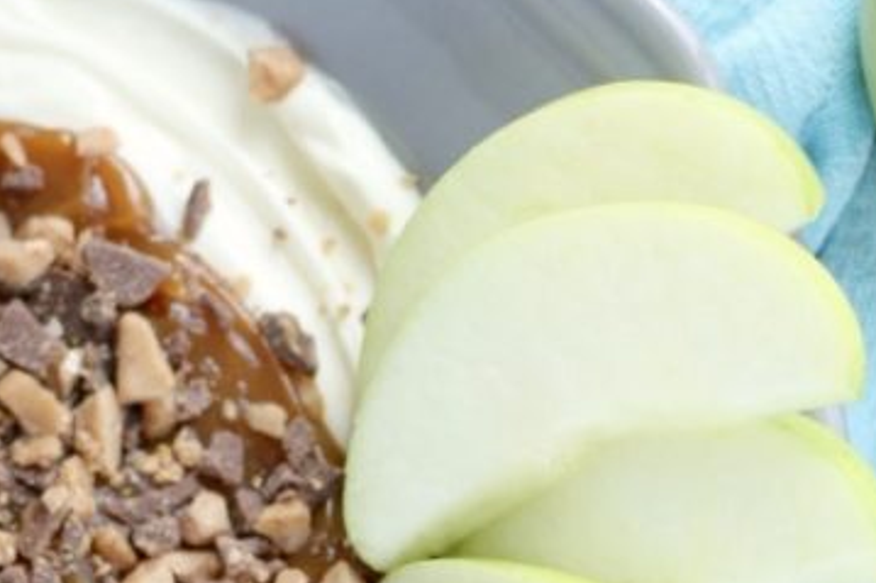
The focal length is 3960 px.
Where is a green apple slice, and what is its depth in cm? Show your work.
Location: (584, 359)
Edges: (347, 459), (818, 264)
Size in pixels = √((818 − 347)² + (459 − 264)²) = 510 px
Physical size ≈ 6.3 cm
Distance = focal length × physical size ÷ size in pixels = 3960 × 6.3 ÷ 510 = 48.9 cm
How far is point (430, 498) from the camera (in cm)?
50.2
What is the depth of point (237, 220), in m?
0.52
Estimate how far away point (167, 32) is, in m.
0.53
